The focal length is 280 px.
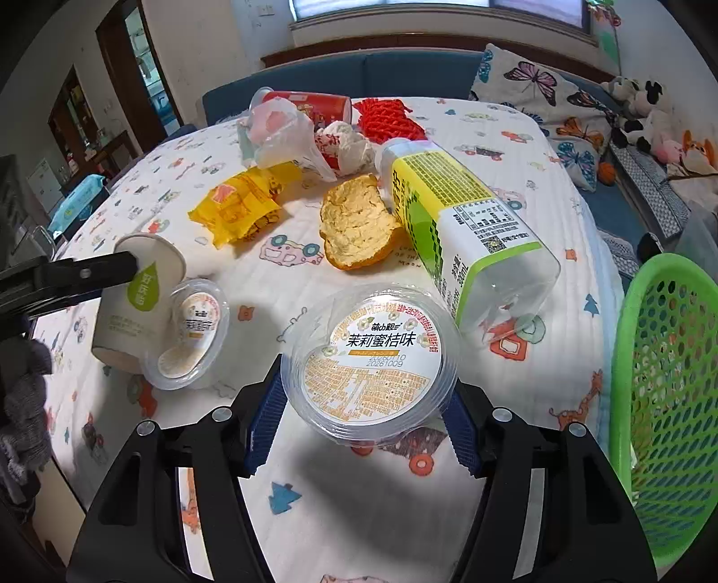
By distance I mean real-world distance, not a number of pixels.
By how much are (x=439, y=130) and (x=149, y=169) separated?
2.072 ft

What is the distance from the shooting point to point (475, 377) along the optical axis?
12.5 cm

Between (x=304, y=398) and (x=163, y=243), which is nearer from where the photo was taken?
(x=304, y=398)

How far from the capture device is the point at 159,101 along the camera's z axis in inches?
81.46

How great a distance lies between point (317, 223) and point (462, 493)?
204 millimetres

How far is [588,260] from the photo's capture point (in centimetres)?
15.2

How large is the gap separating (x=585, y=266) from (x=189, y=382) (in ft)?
0.84

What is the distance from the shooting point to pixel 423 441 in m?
0.11

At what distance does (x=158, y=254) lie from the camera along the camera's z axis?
151 mm

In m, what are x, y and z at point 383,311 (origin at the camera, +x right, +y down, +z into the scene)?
(0.009, 0.009, 0.114)

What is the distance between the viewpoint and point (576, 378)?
110 millimetres

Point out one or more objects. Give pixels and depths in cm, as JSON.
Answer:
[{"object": "jelly cup", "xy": [372, 358], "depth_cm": 10.3}]

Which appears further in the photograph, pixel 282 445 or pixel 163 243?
pixel 163 243

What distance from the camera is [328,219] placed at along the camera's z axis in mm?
191

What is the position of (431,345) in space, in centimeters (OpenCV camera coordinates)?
(2.6, 2.1, 9.8)

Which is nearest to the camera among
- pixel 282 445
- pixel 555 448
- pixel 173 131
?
pixel 555 448

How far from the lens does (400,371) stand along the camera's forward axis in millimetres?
96

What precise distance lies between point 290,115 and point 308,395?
17.9 centimetres
